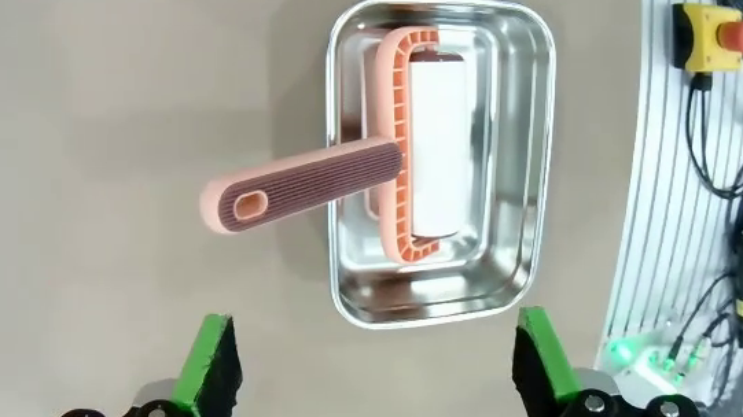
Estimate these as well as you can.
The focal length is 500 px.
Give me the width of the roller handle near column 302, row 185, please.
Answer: 24 millimetres
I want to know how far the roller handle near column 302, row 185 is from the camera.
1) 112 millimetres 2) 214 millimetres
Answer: 2
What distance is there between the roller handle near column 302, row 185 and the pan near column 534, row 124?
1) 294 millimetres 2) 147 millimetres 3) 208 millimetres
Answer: 2
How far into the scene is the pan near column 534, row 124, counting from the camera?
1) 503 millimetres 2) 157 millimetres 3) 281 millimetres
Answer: 3
